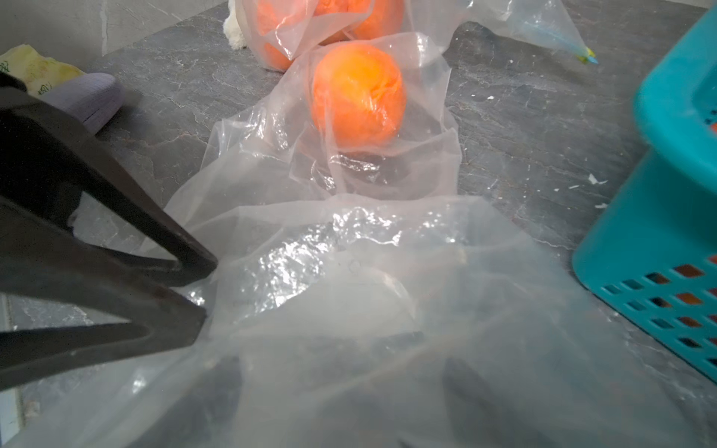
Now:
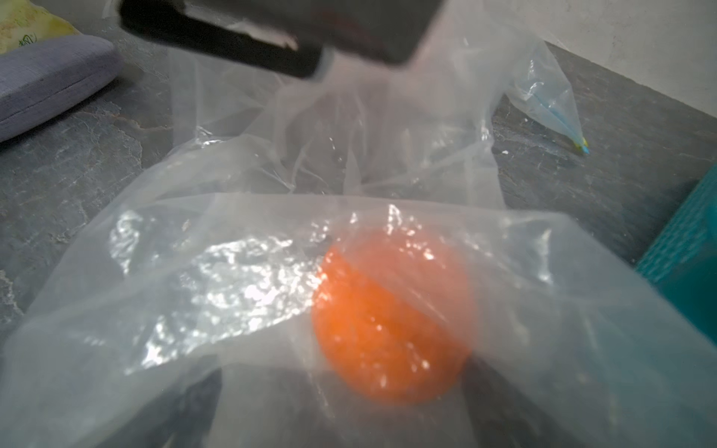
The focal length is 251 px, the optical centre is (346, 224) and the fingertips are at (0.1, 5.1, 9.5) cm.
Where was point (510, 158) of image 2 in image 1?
[496, 103]
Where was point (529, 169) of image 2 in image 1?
[516, 109]
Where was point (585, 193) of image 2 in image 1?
[577, 121]
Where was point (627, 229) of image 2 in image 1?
[623, 148]
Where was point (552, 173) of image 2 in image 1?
[541, 109]
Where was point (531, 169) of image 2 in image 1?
[518, 109]
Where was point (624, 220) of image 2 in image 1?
[621, 140]
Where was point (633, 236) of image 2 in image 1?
[630, 154]
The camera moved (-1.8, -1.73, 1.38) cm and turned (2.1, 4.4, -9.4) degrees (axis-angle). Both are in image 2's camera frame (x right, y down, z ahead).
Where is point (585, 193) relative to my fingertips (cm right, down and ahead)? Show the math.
In image 1: (577, 121)
Lens distortion: small
Corrected for the turn = (577, 121) rotated by (-2.1, -4.4, 9.4) degrees = (553, 172)
Parallax in x = 553 - 585 = -32 px
Pixels from centre = 553 - 346 = 207 px
Depth = (focal length * move right - pixels from centre * move ahead) / parallax = (251 * (-1.8) - 207 * 1.38) / (-32) = (-451.8 - 285.66) / (-32) = -737.46 / (-32) = 23.0 cm
Right of the camera: about 22.0 cm
Down from the camera: about -2.6 cm
From the fingertips = (right, down, depth) - fingertips = (22.0, -2.6, 23.0) - (0.1, 5.1, 9.5) = (21.9, -7.7, 13.5) cm
Between the fingers? no
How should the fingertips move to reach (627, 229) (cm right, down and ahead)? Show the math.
In image 1: (623, 148)
Lens distortion: small
Corrected for the turn = (623, 148) rotated by (-2.1, -4.4, 9.4) degrees = (589, 204)
Parallax in x = 589 - 627 = -38 px
Pixels from centre = 589 - 346 = 243 px
Depth = (focal length * move right - pixels from centre * move ahead) / parallax = (251 * (-1.8) - 243 * 1.38) / (-38) = (-451.8 - 335.34) / (-38) = -787.14 / (-38) = 20.7 cm
Right of the camera = (x - centre x) * depth / focal length = (627 - 346) * 20.7 / 251 = 23.2 cm
Down from the camera = (y - centre y) * depth / focal length = (229 - 224) * 20.7 / 251 = 0.4 cm
From the fingertips = (right, down, depth) - fingertips = (23.2, 0.4, 20.7) - (0.1, 5.1, 9.5) = (23.1, -4.7, 11.2) cm
Between the fingers? no
